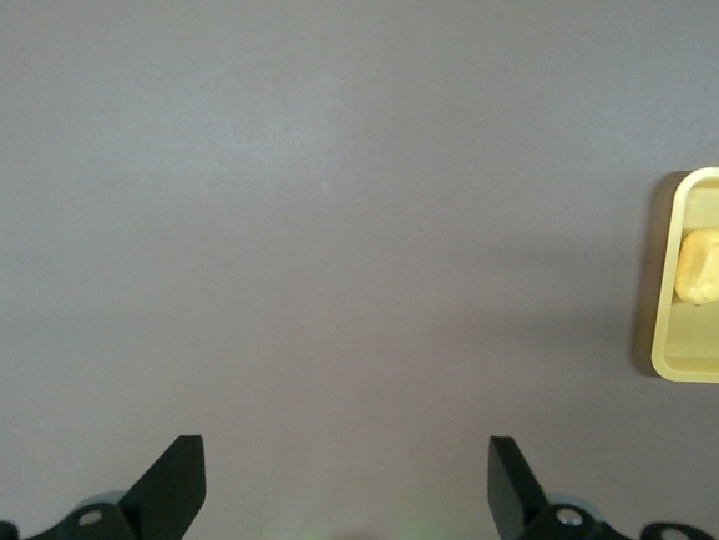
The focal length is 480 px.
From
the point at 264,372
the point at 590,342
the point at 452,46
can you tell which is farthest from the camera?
the point at 264,372

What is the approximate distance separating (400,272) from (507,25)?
1.036 feet

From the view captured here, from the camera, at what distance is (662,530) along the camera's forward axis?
95 mm

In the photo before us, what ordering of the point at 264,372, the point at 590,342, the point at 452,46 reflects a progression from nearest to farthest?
the point at 452,46, the point at 590,342, the point at 264,372

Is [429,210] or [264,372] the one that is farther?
[264,372]

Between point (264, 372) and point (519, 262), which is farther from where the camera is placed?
point (264, 372)

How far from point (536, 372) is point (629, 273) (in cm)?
17.0

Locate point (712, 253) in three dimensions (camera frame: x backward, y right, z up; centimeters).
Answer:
(-54.0, 40.9, 1.9)

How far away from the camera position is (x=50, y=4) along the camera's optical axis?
2.007 ft

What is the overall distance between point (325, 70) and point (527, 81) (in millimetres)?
240

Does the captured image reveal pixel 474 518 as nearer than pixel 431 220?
No

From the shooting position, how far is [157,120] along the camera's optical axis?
621 millimetres

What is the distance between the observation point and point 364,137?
0.60m

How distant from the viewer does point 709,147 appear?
0.55 m

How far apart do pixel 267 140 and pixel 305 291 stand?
7.72 inches

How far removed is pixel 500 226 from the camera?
59.6 centimetres

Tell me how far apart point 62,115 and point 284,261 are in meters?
0.34

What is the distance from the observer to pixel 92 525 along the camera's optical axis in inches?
4.01

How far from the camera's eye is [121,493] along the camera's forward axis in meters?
0.72

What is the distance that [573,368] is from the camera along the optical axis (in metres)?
0.61

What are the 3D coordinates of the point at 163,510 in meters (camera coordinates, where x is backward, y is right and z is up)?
(-0.123, -0.050, -0.062)

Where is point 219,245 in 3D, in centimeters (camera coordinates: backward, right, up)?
(-64.0, -18.2, 3.2)

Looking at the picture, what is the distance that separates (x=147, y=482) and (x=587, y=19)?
63.0cm
